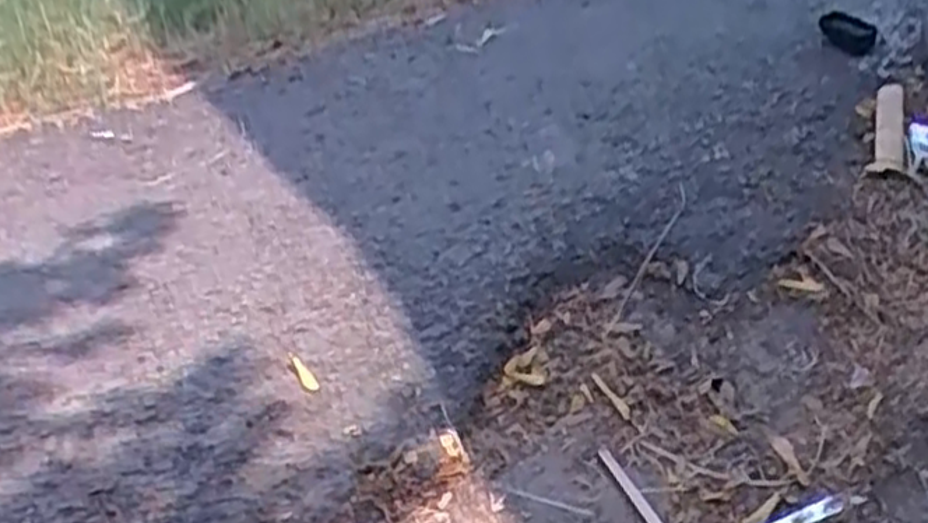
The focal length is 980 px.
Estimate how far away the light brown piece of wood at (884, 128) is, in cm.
161.0
